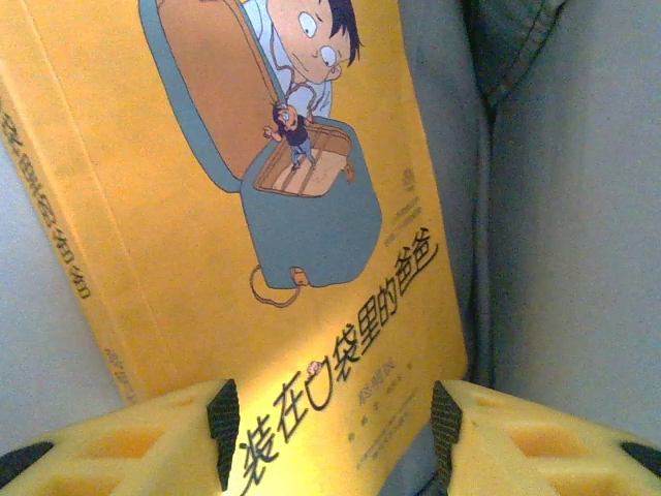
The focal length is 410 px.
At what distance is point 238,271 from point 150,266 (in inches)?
0.92

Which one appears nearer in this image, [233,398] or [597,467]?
[597,467]

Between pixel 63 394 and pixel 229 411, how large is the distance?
0.145 ft

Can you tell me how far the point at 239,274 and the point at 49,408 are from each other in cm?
5.4

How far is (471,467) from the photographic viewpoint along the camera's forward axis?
0.07 metres

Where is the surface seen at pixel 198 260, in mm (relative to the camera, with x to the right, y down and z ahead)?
(-30, 2, 95)

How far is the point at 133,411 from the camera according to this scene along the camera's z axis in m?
0.07

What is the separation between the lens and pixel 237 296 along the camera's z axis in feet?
0.34

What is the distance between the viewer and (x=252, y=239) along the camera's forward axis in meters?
0.11

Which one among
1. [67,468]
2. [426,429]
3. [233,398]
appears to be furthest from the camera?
[426,429]

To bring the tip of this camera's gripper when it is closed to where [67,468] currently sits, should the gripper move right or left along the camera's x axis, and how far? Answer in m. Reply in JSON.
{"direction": "left", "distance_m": 0.039}

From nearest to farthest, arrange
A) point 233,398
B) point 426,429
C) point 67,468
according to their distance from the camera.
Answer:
1. point 67,468
2. point 233,398
3. point 426,429

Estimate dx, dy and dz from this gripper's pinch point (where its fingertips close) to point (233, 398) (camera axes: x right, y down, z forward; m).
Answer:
(-0.022, -0.001, -0.003)

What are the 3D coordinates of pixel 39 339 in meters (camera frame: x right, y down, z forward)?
(-0.068, 0.021, 0.095)

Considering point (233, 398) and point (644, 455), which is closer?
point (644, 455)

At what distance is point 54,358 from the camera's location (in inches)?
3.80

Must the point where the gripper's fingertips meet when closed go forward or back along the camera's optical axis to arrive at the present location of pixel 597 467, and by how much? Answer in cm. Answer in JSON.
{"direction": "back", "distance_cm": 3.5}

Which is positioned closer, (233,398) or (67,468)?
(67,468)

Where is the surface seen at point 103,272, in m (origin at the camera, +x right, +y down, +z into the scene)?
(-0.045, 0.004, 0.081)

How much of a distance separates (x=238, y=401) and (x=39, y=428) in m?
0.05

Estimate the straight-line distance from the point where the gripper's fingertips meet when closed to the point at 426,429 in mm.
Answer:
93

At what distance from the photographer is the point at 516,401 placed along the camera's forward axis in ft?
0.26

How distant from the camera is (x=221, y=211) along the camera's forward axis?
10.1cm

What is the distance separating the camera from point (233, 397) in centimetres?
9.0

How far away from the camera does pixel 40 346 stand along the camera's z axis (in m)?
0.10

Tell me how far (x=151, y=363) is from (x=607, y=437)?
0.283ft
